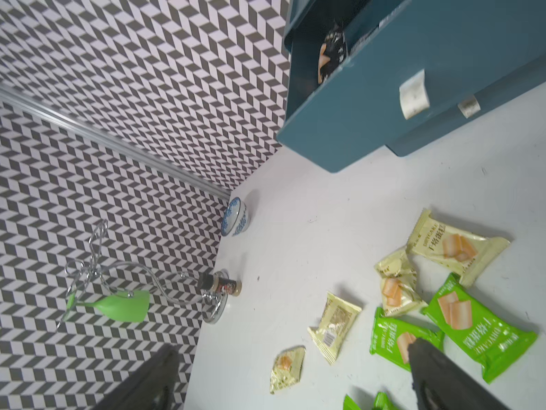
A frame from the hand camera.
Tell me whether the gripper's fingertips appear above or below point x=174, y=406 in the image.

The gripper's fingertips appear above point x=174, y=406 in the image.

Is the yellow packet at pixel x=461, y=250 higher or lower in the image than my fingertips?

The yellow packet at pixel x=461, y=250 is higher in the image.

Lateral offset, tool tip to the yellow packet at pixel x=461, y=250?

From here, 18.0 cm right.

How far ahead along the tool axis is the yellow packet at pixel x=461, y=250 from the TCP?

Approximately 13.2 cm.

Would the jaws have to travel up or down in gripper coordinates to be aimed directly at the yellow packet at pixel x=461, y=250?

You'd move down.

